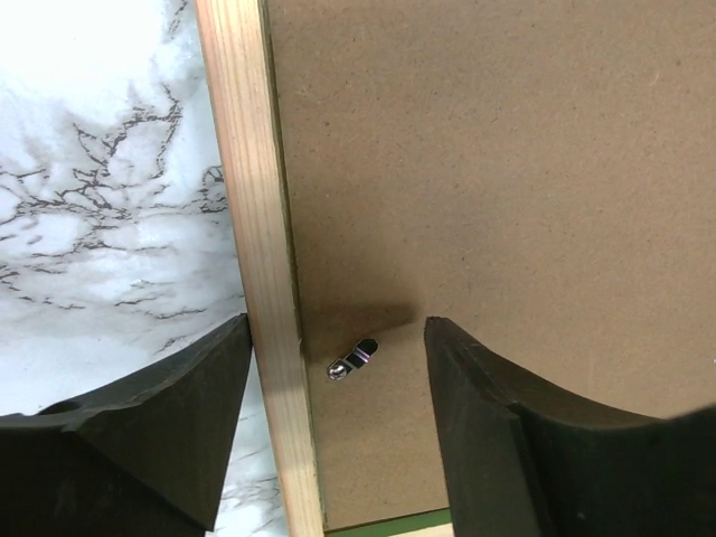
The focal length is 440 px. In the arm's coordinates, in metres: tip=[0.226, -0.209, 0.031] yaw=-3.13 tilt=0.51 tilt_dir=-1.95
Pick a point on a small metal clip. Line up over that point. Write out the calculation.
Small metal clip: pixel (366, 347)
Where the gripper would land: (336, 312)
Gap right in the image ≈ 0.010 m
Gap up in the image ≈ -0.014 m
Image right, in the arm's axes = (cos(yaw), sin(yaw)) = (cos(-3.13), sin(-3.13)) = (-1.000, -0.012)
Image up, in the arm's axes = (-sin(yaw), cos(yaw)) = (0.012, -1.000)
Move = gap right · image right + gap up · image up = 0.010 · (-1.000, -0.012) + (-0.014) · (0.012, -1.000) = (-0.010, 0.014) m
Goal = tip + move = (0.226, -0.209) + (-0.010, 0.014) = (0.216, -0.195) m
Length of the move = √((-0.010)² + 0.014²) = 0.017 m
Lined up before moving (within 0.02 m)? 0.017 < 0.02, so yes
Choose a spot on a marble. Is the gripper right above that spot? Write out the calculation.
Marble: pixel (120, 269)
Where the gripper would land: (336, 312)
Gap right in the image ≈ -0.072 m
Gap up in the image ≈ 0.021 m
Image right, in the arm's axes = (cos(yaw), sin(yaw)) = (cos(-3.13), sin(-3.13)) = (-1.000, -0.012)
Image up, in the arm's axes = (-sin(yaw), cos(yaw)) = (0.012, -1.000)
Move = gap right · image right + gap up · image up = -0.072 · (-1.000, -0.012) + 0.021 · (0.012, -1.000) = (0.072, -0.020) m
Goal = tip + move = (0.226, -0.209) + (0.072, -0.020) = (0.298, -0.229) m
Length of the move = √(0.072² + (-0.020)²) = 0.075 m
Lined up (within 0.02 m)? 0.075 ≥ 0.02, so no
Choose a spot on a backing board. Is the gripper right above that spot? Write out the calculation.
Backing board: pixel (500, 162)
Where the gripper would land: (336, 312)
Gap right in the image ≈ 0.057 m
Gap up in the image ≈ 0.052 m
Image right, in the arm's axes = (cos(yaw), sin(yaw)) = (cos(-3.13), sin(-3.13)) = (-1.000, -0.012)
Image up, in the arm's axes = (-sin(yaw), cos(yaw)) = (0.012, -1.000)
Move = gap right · image right + gap up · image up = 0.057 · (-1.000, -0.012) + 0.052 · (0.012, -1.000) = (-0.056, -0.053) m
Goal = tip + move = (0.226, -0.209) + (-0.056, -0.053) = (0.170, -0.262) m
Length of the move = √((-0.056)² + (-0.053)²) = 0.077 m
Lined up (within 0.02 m)? 0.077 ≥ 0.02, so no
